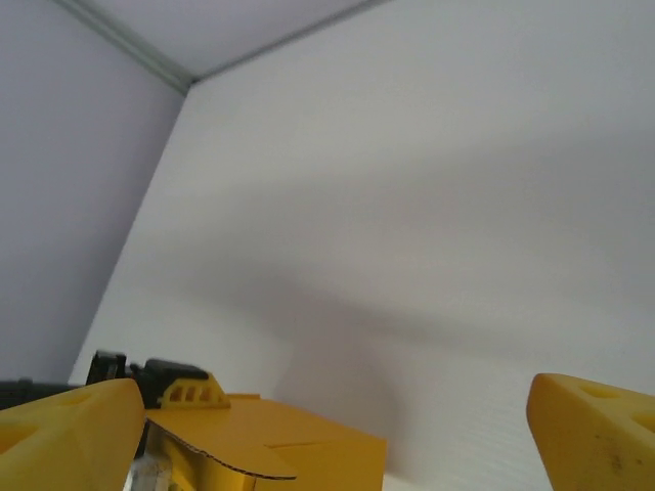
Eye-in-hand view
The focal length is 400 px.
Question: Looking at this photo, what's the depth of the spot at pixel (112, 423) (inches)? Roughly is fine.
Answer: 3 in

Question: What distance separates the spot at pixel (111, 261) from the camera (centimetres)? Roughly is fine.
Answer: 75 cm

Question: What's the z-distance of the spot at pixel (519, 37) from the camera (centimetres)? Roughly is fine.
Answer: 35 cm

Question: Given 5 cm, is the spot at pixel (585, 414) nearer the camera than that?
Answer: No

